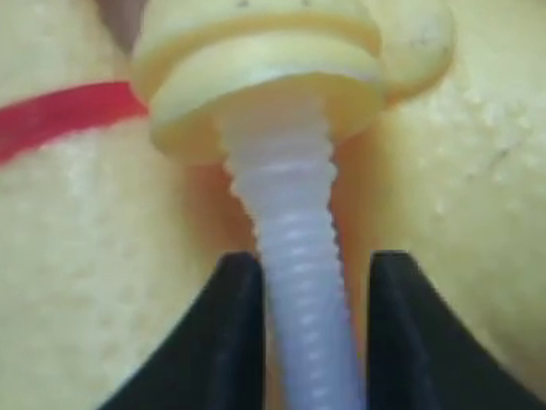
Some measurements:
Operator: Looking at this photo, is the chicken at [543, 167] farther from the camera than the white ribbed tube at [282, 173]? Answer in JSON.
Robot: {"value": true}
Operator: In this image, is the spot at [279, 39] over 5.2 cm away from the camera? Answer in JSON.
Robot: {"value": true}
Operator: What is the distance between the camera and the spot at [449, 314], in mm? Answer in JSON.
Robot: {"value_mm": 97}
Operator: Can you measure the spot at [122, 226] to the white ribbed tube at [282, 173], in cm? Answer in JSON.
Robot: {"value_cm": 3.7}
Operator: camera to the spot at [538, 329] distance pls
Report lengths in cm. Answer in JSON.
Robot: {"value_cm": 13.6}
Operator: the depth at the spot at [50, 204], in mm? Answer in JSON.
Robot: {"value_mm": 134}
